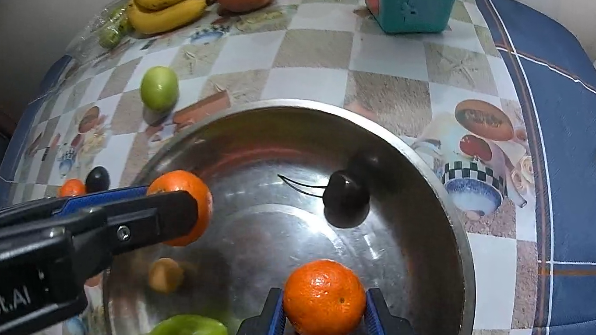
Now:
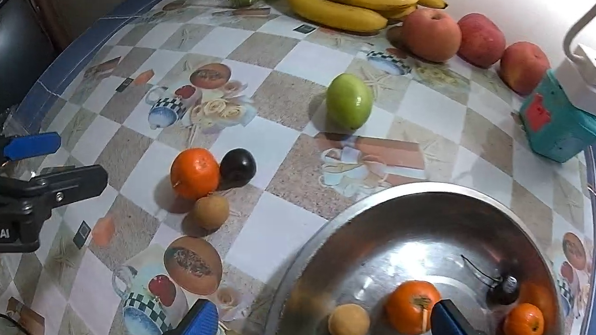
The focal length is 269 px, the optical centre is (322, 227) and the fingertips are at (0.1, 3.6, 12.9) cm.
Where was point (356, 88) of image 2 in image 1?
[156, 77]
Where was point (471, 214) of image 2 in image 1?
[267, 128]
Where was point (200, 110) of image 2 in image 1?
[83, 150]
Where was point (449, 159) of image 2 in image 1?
[258, 87]
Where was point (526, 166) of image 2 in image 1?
[376, 52]
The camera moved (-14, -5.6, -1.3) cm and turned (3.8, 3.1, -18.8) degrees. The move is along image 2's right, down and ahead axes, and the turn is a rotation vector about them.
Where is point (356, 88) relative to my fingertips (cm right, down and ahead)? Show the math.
Match in image 1: (156, 77)
Lens distortion: too large to triangulate
Depth ≈ 19.6 cm
Right of the camera ≈ 2.7 cm
Down from the camera ≈ -11.2 cm
Offset = (right, down, depth) - fingertips = (2.7, -11.2, 19.6) - (0.1, 3.6, 12.9) = (2.6, -14.8, 6.7) cm
Is that point where the fingertips would close? no
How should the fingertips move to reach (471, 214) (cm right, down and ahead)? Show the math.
Match in image 1: (267, 128)
Lens distortion: too large to triangulate
Depth ≈ 18.1 cm
Right of the camera ≈ 11.3 cm
Down from the camera ≈ -0.9 cm
Offset = (right, down, depth) - fingertips = (11.3, -0.9, 18.1) - (0.1, 3.6, 12.9) = (11.2, -4.5, 5.2) cm
Is that point where the fingertips would close? no
